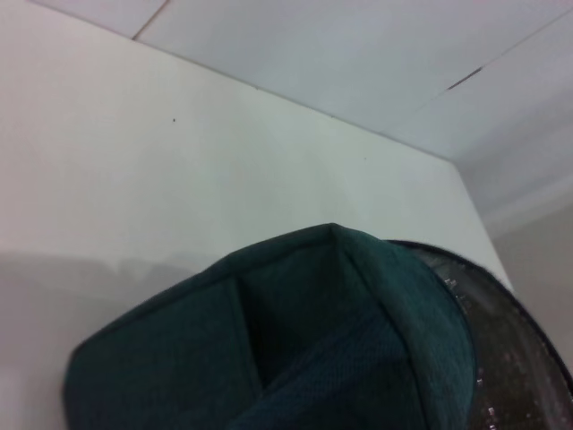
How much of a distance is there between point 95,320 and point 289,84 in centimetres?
33.2

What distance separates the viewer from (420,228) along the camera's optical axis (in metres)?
0.692

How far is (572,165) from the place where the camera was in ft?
3.707

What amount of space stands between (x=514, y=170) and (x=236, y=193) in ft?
2.556

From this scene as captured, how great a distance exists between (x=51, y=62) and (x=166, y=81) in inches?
3.93

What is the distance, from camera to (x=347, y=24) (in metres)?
0.485

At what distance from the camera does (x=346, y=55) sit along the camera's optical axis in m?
0.528

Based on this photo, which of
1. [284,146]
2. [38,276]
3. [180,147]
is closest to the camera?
[38,276]

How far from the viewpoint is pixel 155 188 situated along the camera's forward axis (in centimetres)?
37.8

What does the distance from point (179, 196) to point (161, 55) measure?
0.433ft

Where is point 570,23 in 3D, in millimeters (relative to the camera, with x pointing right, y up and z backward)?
(315, 211, -597)

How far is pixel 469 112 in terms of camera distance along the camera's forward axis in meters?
0.738

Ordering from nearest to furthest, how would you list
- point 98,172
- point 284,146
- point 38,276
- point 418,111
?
point 38,276 < point 98,172 < point 284,146 < point 418,111

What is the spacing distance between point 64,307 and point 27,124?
11.3 cm

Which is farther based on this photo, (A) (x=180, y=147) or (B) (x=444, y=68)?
(B) (x=444, y=68)

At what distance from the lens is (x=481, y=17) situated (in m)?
0.537

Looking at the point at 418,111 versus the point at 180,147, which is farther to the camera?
the point at 418,111

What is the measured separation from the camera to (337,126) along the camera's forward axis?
2.087ft

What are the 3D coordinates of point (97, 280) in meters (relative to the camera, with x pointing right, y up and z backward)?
(-0.104, -0.036, -0.311)

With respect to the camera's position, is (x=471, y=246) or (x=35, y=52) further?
(x=471, y=246)

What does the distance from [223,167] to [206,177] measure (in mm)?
27

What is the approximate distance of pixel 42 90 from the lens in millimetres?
342

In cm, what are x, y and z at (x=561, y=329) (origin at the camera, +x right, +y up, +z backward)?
(78.0, -31.0, -153.0)
